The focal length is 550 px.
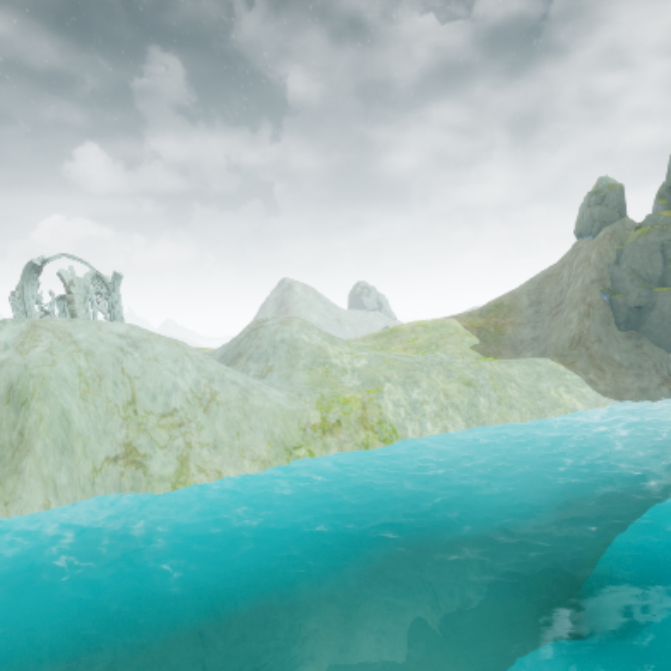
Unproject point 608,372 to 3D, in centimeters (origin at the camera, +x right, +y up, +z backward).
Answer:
(2208, -304, -4224)

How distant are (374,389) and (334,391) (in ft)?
8.67

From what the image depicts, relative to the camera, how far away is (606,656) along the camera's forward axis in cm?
1247

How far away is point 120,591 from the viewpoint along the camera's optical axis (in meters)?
22.2

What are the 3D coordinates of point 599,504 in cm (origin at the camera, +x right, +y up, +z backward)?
(1651, -1052, -3154)

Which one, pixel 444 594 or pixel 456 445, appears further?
pixel 456 445

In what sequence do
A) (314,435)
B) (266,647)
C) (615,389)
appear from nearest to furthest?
(266,647) < (314,435) < (615,389)

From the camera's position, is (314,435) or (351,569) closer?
(351,569)

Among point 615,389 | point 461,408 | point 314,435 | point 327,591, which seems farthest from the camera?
point 615,389

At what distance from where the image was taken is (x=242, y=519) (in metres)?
26.2

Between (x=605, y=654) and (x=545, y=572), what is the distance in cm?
1523

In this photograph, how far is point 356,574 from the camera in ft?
81.6

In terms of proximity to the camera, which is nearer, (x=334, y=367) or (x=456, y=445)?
(x=456, y=445)

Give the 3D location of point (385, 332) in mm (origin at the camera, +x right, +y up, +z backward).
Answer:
(5204, -46, -54846)

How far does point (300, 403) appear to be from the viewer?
33.6m

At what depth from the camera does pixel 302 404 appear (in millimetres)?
33562

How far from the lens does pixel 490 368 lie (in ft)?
130

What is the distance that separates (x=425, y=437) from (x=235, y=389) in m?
12.0

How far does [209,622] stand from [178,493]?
6794 millimetres

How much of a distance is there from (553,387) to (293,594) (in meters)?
25.6

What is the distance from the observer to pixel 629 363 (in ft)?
140

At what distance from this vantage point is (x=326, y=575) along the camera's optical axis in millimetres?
24287

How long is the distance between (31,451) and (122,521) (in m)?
5.20
